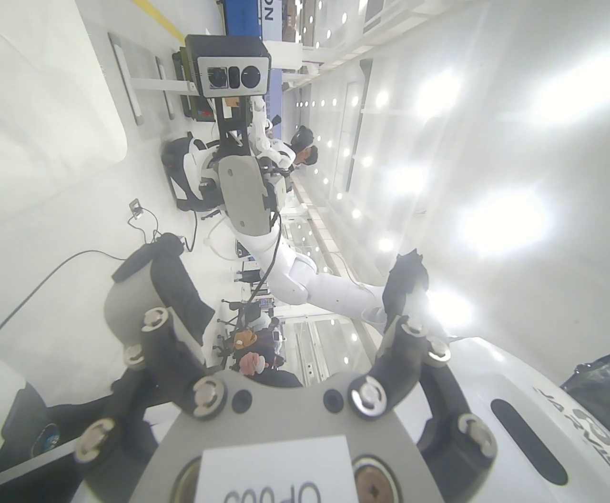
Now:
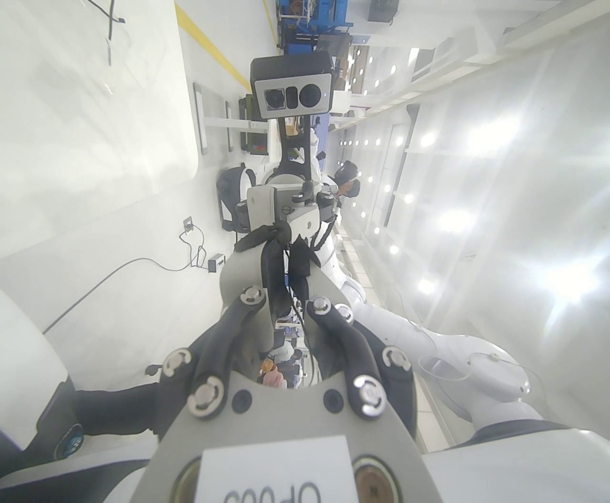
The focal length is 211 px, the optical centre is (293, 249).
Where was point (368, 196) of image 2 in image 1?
[329, 161]
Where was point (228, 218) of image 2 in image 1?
[183, 196]
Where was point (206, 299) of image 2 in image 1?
hidden
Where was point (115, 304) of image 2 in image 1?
[66, 303]
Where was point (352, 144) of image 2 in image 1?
[308, 105]
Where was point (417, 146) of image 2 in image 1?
[372, 107]
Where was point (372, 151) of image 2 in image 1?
[330, 112]
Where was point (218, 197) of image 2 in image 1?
[166, 174]
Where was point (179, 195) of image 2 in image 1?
[118, 175]
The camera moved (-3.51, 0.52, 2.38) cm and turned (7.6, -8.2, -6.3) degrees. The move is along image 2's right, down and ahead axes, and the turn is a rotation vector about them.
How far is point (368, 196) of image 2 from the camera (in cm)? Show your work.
Same point in image 1: (329, 161)
Lens distortion: small
With the camera's turn undone = (329, 161) rotated by (-7.6, 8.2, 6.3) degrees = (367, 196)
Disparity in x = 367 − 368 = -1 px, too small to triangulate
Estimated depth ≈ 723.8 cm
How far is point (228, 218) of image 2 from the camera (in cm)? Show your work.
Same point in image 1: (183, 196)
Lens distortion: small
With the camera's turn undone = (183, 196) rotated by (-7.6, 8.2, 6.3) degrees = (226, 218)
Disparity in x = 226 − 228 = -2 px, too small to triangulate
Estimated depth ≈ 248.0 cm
